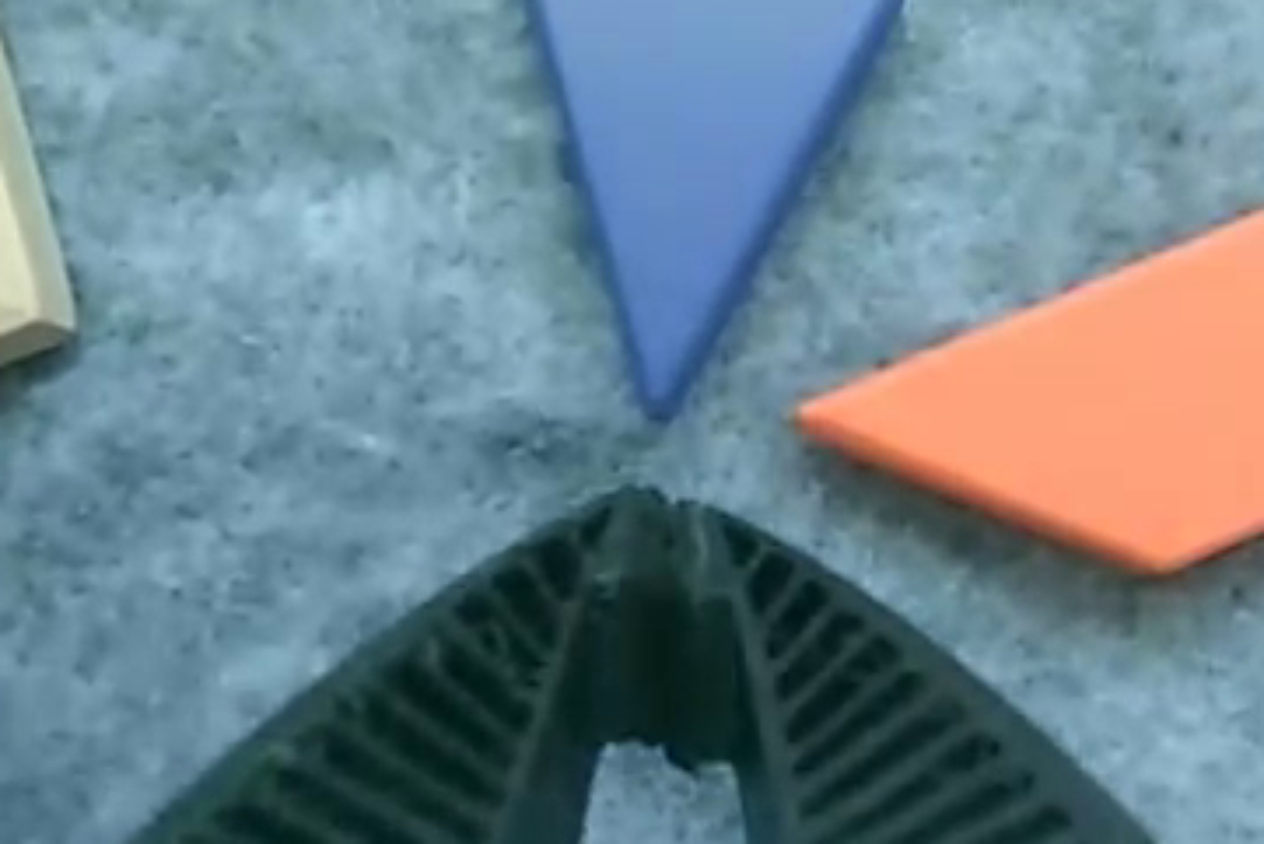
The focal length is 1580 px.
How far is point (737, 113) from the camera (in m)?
0.148
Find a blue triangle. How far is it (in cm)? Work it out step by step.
Pixel: (684, 47)
Edge pixels: (557, 94), (902, 1)
Size in pixels = √((902 - 557)² + (94 - 1)²) = 357 px
Actual size ≈ 3.4 cm
Depth = focal length · actual size / size in pixels = 1580 · 3.4 / 357 = 15.0 cm
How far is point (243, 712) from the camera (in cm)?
14.3
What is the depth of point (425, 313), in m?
0.152
